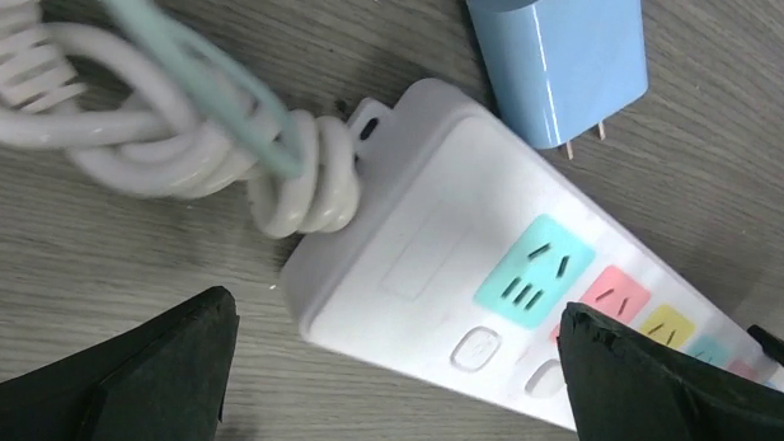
> Which way must the camera pan, left or right, for the plug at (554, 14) to arrive at the middle of the frame?
right
> If the white power strip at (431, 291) were moved slightly rightward in the frame, would it get farther from the plug in the image?
no
> If a horizontal line swept up the image from its bottom edge, which would it touch first, the white power strip or the plug?
the white power strip
